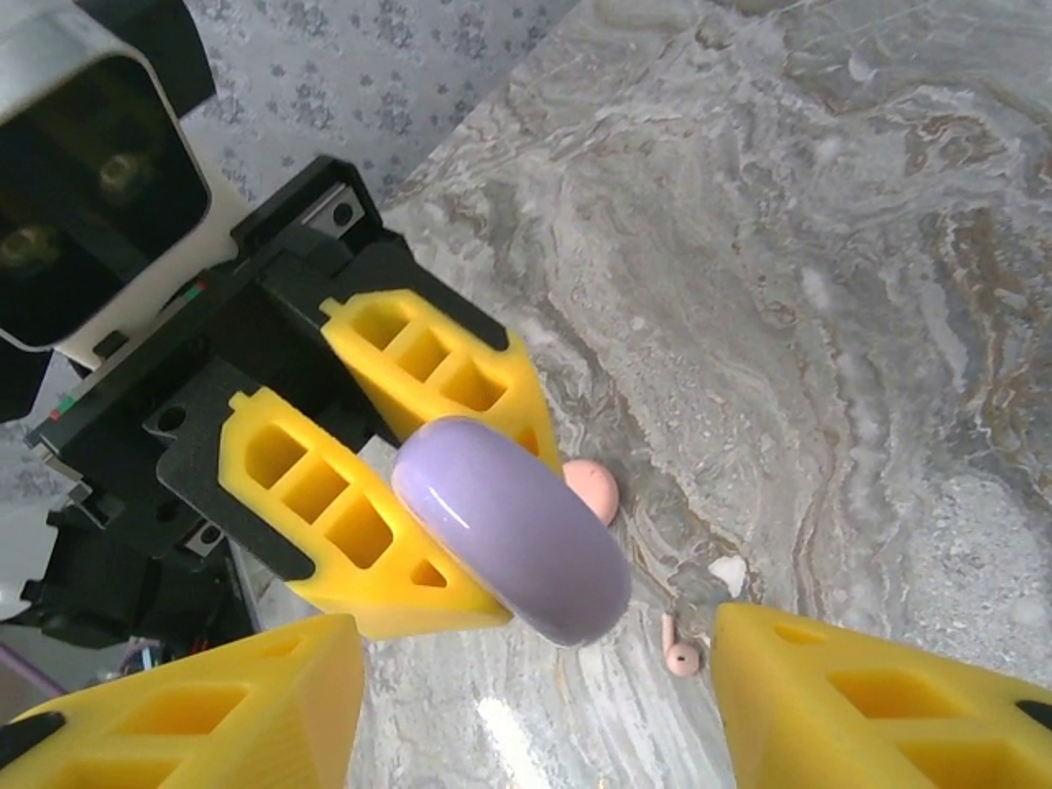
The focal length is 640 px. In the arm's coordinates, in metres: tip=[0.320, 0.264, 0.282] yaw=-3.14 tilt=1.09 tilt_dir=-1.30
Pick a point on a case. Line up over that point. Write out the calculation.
Case: pixel (510, 526)
Spot straight below the gripper: (559, 647)
Error right in the image: about -0.002 m
Error up in the image: about 0.016 m
Image right, in the arm's axes = (cos(yaw), sin(yaw)) = (cos(-3.14), sin(-3.14)) = (-1.000, -0.002)
Image up, in the arm's axes = (-sin(yaw), cos(yaw)) = (0.002, -1.000)
Move = error right * image right + error up * image up = -0.002 * (-1.000, -0.002) + 0.016 * (0.002, -1.000) = (0.002, -0.016) m
New position = tip + move = (0.320, 0.264) + (0.002, -0.016) = (0.322, 0.248) m
Distance to move = sqrt(0.002^2 + (-0.016)^2) = 0.016 m
Lined up already (within 0.02 m)? 0.016 < 0.02, so yes
